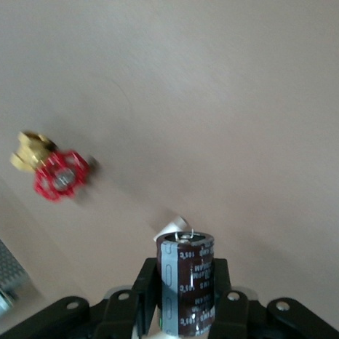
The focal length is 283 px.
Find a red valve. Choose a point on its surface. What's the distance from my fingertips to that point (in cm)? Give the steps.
Where the fingertips would meet: pixel (185, 284), depth ≈ 16.4 cm
Red valve: pixel (55, 171), depth ≈ 24.8 cm
Ahead = object depth - fingertip depth = 24.8 - 16.4 = 8.4 cm
Right of the fingertips ≈ -12.0 cm
Down from the fingertips ≈ -6.8 cm
Distance = √(ahead² + right² + down²) = √(8.4² + (-12.0)² + (-6.8)²) = 16.1 cm
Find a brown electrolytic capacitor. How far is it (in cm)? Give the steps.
Location: (186, 270)
Opposite edges: (162, 284), (213, 283)
Span in the image = √((213 - 162)² + (284 - 283)²) = 51 px
True span ≈ 2.5 cm
Depth = focal length × true span / span in the image = 283 × 2.5 / 51 = 13.9 cm
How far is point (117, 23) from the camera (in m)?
0.261
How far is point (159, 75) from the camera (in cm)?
26.1
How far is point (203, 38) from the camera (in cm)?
25.0
